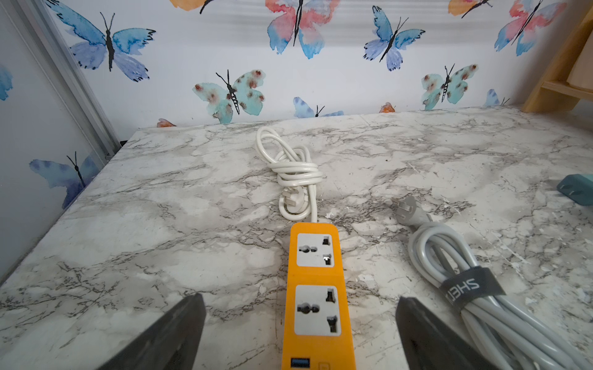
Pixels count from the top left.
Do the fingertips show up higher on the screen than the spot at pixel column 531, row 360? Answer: yes
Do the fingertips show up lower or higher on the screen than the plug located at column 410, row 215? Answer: lower
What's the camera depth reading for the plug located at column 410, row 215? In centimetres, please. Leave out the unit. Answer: 24.9
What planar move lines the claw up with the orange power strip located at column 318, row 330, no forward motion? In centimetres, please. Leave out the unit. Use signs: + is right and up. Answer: [+1.3, -6.5]
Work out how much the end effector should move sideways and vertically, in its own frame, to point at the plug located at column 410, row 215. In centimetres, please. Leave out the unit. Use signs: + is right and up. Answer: [+13.3, -5.1]
